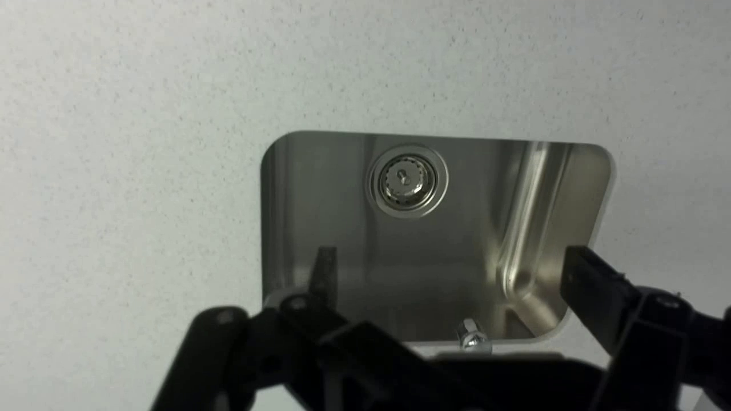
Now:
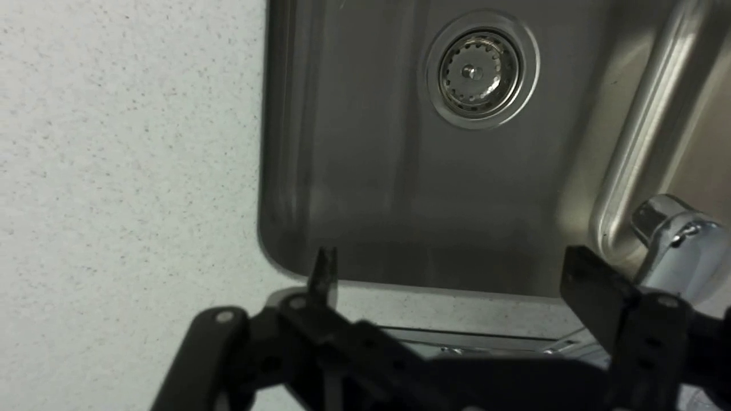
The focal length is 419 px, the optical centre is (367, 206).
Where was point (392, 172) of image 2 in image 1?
[351, 250]
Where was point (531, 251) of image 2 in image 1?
[455, 298]
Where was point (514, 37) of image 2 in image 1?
[431, 160]
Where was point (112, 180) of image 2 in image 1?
[170, 295]
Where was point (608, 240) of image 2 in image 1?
[510, 284]
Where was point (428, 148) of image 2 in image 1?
[375, 233]
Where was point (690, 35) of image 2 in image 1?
[543, 158]
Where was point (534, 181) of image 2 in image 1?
[453, 249]
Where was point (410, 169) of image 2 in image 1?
[364, 247]
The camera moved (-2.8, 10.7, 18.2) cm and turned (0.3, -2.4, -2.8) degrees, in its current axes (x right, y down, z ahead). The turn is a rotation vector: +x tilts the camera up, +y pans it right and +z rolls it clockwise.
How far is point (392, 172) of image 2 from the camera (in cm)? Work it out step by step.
Match in image 1: (351, 250)
Lens distortion: small
Corrected for the turn = (351, 250) rotated by (-0.3, 2.4, 2.8) degrees = (366, 252)
Parallax in y = 252 - 172 = 80 px
Pixels from centre = 252 - 206 = 46 px
Depth = (focal length × move down - pixels from centre × move ahead) / parallax = (419 × 10.7 - 46 × 18.2) / 80 = (4483.3 - 837.2) / 80 = 3646.1 / 80 = 45.6 cm
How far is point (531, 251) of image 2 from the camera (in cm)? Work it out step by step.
Match in image 1: (455, 298)
Lens distortion: small
Corrected for the turn = (455, 298) rotated by (-0.3, 2.4, 2.8) degrees = (469, 306)
Parallax in x = 469 - 531 = -62 px
Pixels from centre = 469 - 367 = 102 px
Depth = (focal length × move right - pixels from centre × move ahead) / parallax = (419 × (-2.8) - 102 × 18.2) / (-62) = (-1173.2 - 1856.4) / (-62) = -3029.6 / (-62) = 48.9 cm
